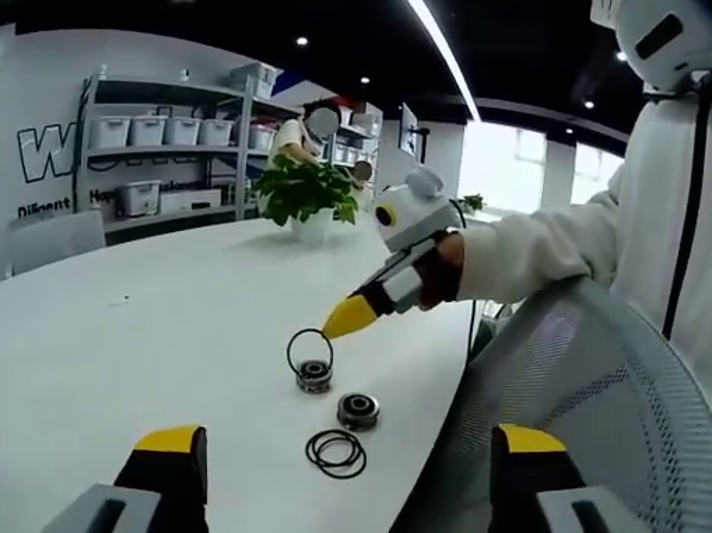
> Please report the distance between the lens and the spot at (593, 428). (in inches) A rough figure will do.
5 inches
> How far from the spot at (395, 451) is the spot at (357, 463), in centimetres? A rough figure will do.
4 centimetres
